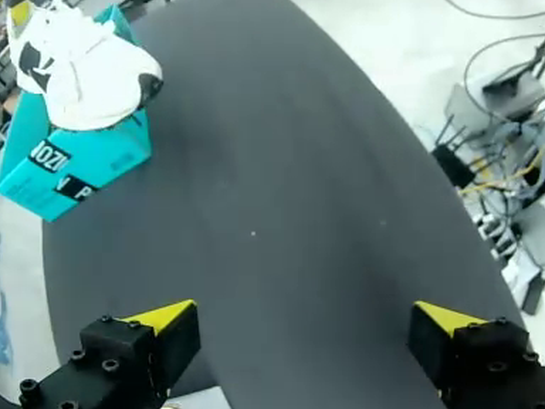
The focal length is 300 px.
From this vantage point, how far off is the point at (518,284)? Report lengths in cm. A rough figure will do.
approximately 78 centimeters
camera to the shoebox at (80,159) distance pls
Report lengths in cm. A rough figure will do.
approximately 42 centimeters
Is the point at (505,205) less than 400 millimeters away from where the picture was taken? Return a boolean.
false
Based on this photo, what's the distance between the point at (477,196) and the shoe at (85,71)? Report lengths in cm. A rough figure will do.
approximately 118 centimeters
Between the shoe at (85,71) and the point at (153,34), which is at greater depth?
the point at (153,34)
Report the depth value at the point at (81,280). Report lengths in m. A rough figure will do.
approximately 0.43 meters
